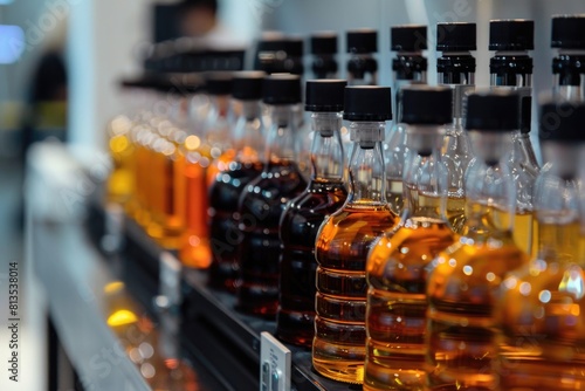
[request] Tell me the distance between the camera and the glass bottle near (352, 241).
[reply] 1193 millimetres
[request] Which is farther away in this picture, the black bottle cap near (493, 110) or the small white label near (170, 279)?
[reply] the small white label
[request] Which is at less depth: the surface at (171, 336) or the surface at (419, 98)?
[reply] the surface at (419, 98)
